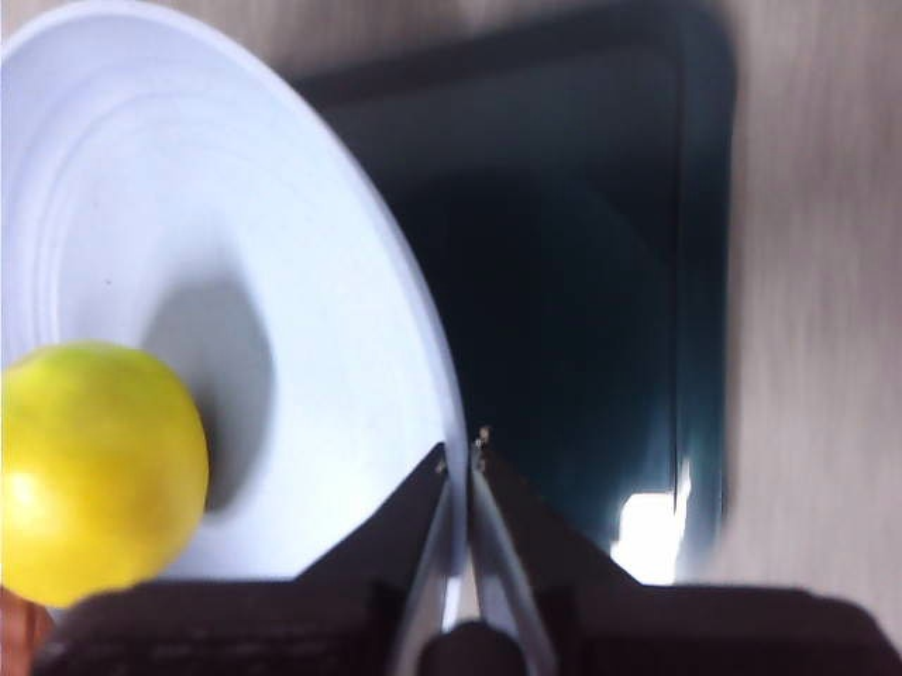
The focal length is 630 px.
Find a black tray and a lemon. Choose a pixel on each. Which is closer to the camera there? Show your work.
Black tray: pixel (546, 158), depth ~ 19.2 cm
Lemon: pixel (104, 447), depth ~ 16.8 cm
Comparison: 16.8 < 19.2
Answer: lemon
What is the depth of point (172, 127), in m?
0.166
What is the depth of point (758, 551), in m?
0.173
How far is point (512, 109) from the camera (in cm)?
19.5
